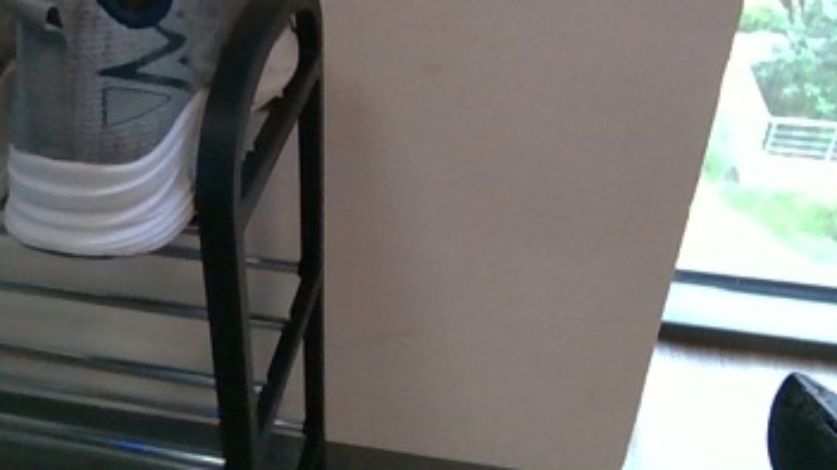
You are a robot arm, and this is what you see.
* **camera range to the sneaker at [125, 25]:** 0.378 m.
* **the sneaker at [125, 25] lateral side:** Left.
